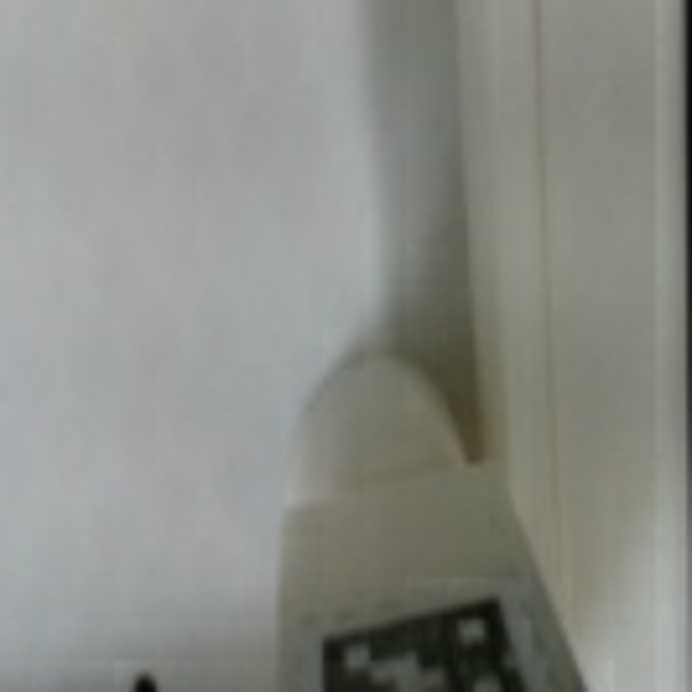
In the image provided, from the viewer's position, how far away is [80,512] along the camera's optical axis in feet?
0.477

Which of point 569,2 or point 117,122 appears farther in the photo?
point 117,122

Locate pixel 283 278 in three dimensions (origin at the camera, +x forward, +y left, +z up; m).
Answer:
(0.142, 0.011, 0.007)

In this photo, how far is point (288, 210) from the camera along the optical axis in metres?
0.140

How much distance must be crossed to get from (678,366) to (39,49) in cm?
10.3

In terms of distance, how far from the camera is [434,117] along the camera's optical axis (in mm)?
139

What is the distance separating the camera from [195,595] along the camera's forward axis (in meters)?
0.149

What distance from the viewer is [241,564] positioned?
5.87 inches

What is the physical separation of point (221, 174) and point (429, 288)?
38mm

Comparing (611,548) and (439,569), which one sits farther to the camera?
(611,548)

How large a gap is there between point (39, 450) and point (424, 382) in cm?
6.7

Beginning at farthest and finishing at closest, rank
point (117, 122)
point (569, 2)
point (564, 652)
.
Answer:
point (117, 122) > point (569, 2) > point (564, 652)

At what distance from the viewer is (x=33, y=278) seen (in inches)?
5.46

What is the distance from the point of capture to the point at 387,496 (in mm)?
113

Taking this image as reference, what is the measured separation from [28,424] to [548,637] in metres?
0.095

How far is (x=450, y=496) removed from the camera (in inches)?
4.34

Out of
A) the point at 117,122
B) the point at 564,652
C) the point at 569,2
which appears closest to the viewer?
the point at 564,652

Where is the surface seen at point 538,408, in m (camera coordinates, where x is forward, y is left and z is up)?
(0.121, -0.029, -0.005)

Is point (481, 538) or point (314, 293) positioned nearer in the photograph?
point (481, 538)

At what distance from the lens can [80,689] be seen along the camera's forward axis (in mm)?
150

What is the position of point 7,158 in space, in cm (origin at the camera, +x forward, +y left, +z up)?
(13.5, 5.5, 1.7)

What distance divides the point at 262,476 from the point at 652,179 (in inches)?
2.81

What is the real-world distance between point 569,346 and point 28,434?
0.090 m
